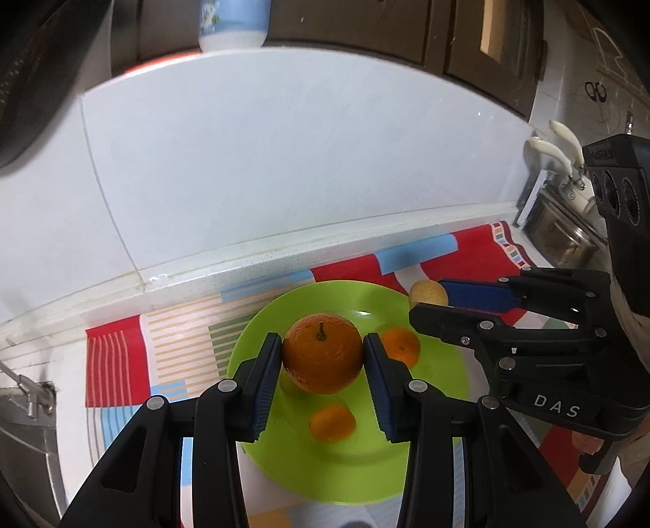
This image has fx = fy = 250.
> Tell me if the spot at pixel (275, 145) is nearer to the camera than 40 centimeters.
yes
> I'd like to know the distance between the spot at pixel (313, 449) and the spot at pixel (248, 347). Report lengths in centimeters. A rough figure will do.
around 10 centimeters
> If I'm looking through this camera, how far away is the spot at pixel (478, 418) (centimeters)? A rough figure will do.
around 6 centimeters
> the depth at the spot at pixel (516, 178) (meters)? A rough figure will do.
around 0.37 meters
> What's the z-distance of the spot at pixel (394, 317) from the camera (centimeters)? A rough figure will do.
around 25 centimeters
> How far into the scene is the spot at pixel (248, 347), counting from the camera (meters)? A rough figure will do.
around 0.21 meters
